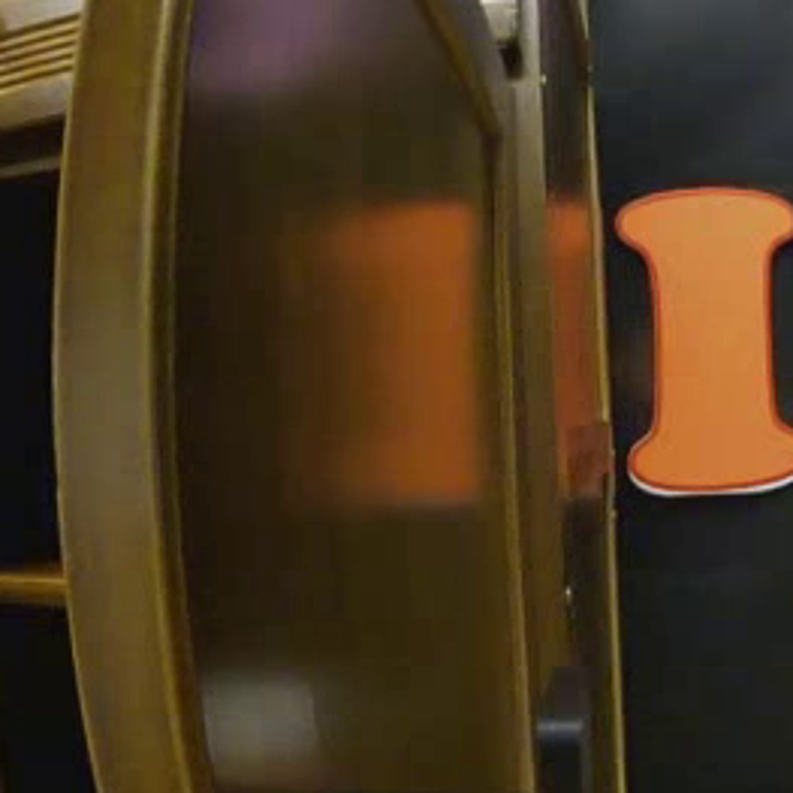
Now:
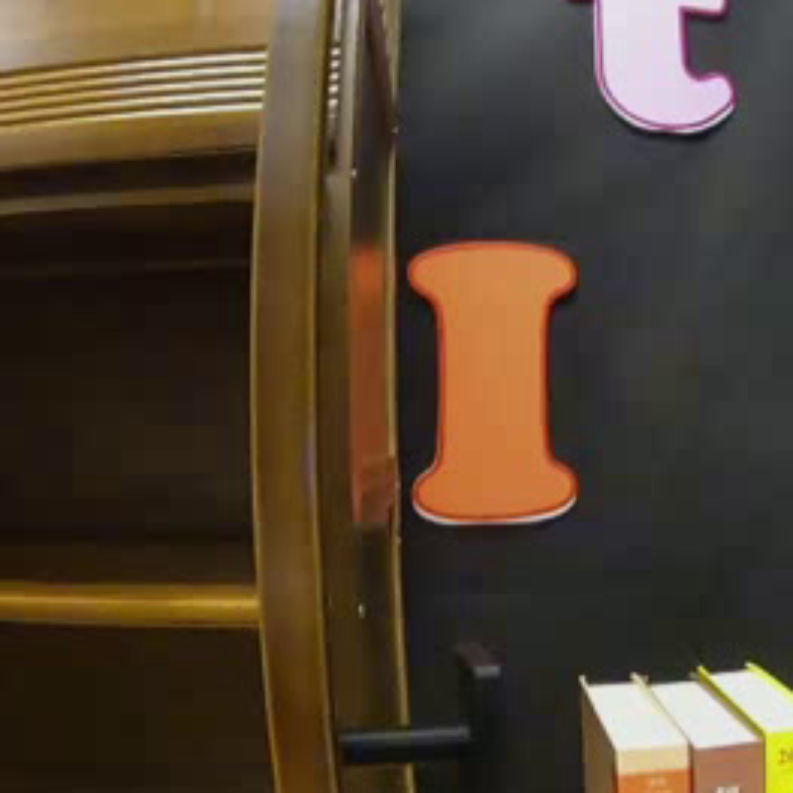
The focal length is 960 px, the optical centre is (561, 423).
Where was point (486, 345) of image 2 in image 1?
[704, 299]
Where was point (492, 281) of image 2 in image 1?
[708, 230]
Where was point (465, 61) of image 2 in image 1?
[661, 0]
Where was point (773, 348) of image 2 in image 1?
out of view
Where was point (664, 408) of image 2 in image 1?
out of view
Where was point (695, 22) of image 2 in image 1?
out of view
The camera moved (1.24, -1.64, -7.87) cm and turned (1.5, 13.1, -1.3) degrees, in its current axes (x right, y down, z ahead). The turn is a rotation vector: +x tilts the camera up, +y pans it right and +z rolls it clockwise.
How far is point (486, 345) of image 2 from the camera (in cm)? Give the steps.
Same point in image 1: (704, 299)
Lens distortion: too large to triangulate
Depth by eye ≈ 100.2 cm
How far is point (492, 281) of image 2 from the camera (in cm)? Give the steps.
Same point in image 1: (708, 230)
Lens distortion: too large to triangulate
Depth by eye ≈ 100.5 cm
